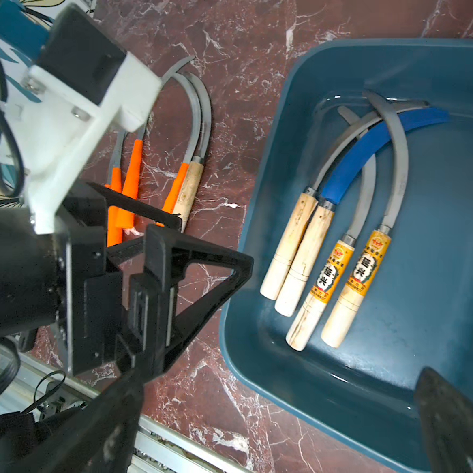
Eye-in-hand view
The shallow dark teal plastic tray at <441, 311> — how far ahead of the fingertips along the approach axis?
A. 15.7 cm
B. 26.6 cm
A
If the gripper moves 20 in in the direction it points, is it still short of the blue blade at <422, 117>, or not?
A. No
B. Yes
A
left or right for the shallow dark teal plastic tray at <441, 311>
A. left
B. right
B
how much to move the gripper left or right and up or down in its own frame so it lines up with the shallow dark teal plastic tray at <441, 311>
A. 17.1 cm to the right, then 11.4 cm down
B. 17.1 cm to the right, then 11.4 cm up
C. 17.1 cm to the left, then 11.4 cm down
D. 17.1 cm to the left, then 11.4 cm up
A
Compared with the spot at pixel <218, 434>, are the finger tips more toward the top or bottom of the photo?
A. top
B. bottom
A
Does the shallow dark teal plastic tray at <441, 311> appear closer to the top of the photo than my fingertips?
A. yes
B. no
A
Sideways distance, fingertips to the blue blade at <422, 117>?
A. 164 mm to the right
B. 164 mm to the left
A
